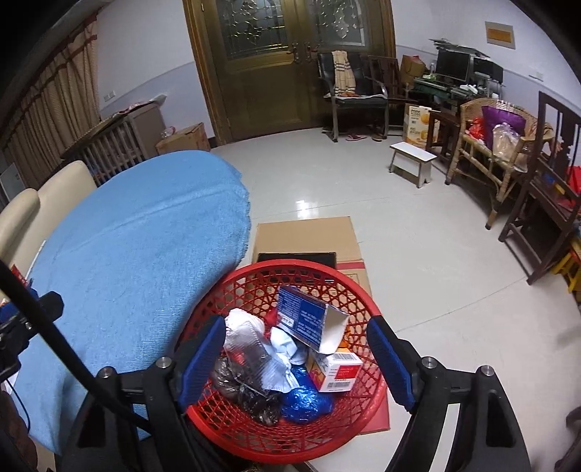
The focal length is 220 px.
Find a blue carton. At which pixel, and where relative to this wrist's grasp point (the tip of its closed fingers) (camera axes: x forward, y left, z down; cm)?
(304,319), offset (11.6, -1.2, 3.5)

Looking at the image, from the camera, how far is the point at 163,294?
215mm

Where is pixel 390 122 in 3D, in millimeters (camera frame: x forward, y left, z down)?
(2049, -1107, -1524)

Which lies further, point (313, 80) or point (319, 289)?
point (313, 80)

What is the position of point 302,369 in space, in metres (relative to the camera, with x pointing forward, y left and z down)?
(0.274, -0.012, 0.154)

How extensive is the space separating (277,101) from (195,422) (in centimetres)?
269.0

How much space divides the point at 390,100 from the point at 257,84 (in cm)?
141.7

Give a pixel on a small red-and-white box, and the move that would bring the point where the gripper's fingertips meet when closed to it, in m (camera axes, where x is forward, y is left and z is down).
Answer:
[337, 371], offset (0.103, -0.050, 0.098)

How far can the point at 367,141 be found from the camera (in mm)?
1919

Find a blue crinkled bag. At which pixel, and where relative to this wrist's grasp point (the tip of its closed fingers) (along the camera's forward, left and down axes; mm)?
(304, 399), offset (102, -13, 138)

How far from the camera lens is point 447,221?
1072mm

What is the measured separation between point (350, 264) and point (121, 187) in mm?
669

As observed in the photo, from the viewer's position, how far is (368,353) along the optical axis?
23.5 cm

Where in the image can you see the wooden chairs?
(544, 204)

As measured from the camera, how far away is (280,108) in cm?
213.6

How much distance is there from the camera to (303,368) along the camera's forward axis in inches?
10.88

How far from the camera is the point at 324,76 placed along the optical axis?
5.701 feet

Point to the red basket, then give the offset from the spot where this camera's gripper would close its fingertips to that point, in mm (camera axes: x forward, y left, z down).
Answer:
(231, 286), offset (160, 83, 5)

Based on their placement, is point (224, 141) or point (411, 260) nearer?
point (411, 260)

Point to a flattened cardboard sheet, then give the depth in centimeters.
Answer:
(304,236), 49.4 centimeters

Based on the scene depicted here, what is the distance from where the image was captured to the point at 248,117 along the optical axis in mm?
2167

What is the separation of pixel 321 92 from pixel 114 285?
8.697 feet

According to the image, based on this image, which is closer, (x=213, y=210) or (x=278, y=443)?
(x=278, y=443)
